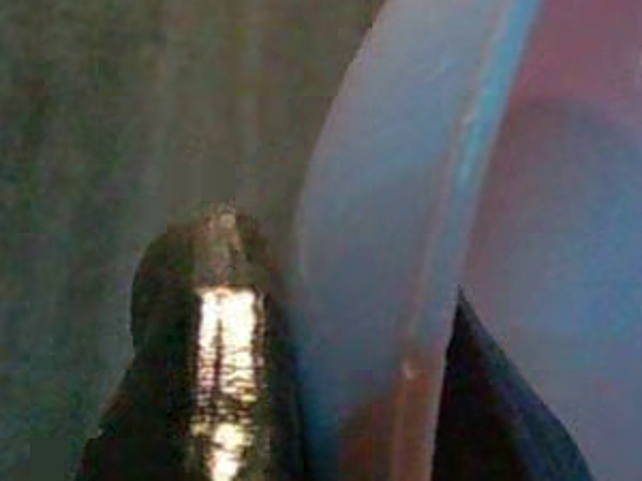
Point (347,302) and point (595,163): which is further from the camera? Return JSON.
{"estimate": "point (595,163)"}
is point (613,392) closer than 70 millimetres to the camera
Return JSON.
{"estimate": false}
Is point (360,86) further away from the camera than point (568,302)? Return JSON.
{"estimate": false}
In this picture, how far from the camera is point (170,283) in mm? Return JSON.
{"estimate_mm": 77}
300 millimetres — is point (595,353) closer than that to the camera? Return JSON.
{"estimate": true}
